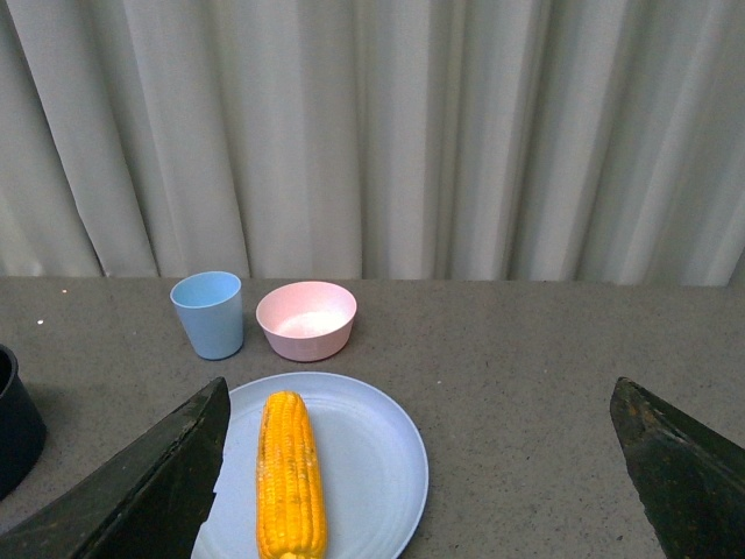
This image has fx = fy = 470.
The lateral move that lines the hand up with the plate near (373, 467) is 0.9 cm to the left.
The vertical component of the plate near (373, 467)'s offset from the gripper axis, in the wrist image, is 27.1 cm down.
The gripper's remaining advance to be level with the plate near (373, 467) is 19.5 cm.
